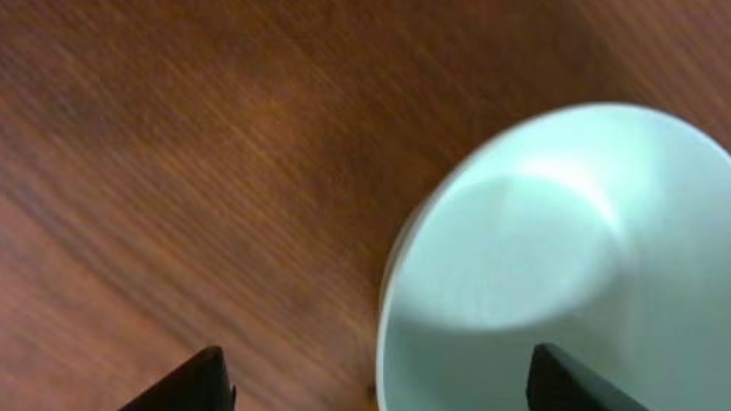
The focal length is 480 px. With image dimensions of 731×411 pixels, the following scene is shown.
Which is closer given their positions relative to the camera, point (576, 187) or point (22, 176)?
point (22, 176)

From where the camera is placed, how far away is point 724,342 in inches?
5.52

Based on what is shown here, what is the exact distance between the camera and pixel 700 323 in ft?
0.482

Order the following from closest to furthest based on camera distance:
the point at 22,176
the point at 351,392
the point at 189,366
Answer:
the point at 189,366 → the point at 22,176 → the point at 351,392

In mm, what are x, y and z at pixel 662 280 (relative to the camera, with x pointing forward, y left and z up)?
(159, -102, -26)

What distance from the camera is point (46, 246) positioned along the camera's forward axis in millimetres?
137

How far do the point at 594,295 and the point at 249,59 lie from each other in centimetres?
14.1

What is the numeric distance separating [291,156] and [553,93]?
9.4cm

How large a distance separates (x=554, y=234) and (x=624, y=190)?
27 millimetres

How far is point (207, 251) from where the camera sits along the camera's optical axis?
0.478 ft

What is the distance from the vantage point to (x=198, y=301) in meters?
0.146

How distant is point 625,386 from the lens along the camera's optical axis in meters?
0.160

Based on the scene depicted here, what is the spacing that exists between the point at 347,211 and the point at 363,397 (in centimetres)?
6.1

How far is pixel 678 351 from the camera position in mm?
151

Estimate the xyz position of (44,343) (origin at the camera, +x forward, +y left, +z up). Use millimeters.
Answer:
(138, 91, -39)

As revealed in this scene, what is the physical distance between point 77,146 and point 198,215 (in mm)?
38

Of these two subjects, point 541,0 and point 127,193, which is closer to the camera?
point 127,193

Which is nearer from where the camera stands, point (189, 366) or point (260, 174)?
point (189, 366)

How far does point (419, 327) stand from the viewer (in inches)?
6.19

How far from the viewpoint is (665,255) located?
0.157 m

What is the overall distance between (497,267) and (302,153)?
0.075m

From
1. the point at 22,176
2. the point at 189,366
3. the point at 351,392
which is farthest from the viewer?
the point at 351,392

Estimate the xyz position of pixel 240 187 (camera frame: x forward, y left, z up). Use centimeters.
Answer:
(14.7, 3.8, 0.5)
